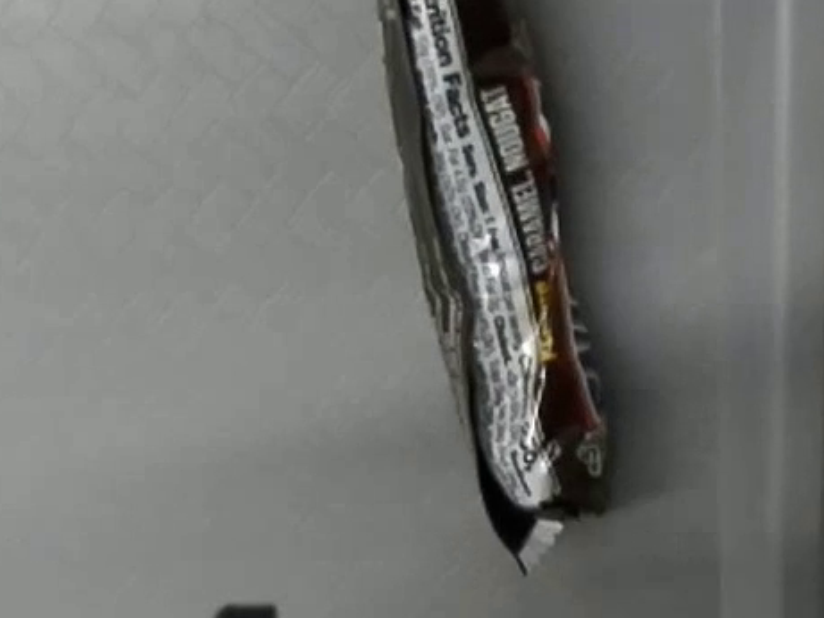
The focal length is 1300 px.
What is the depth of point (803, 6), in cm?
25.2
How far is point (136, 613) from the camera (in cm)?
32.7
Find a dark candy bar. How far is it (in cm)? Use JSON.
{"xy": [456, 47], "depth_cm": 25.1}
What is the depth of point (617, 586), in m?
0.312
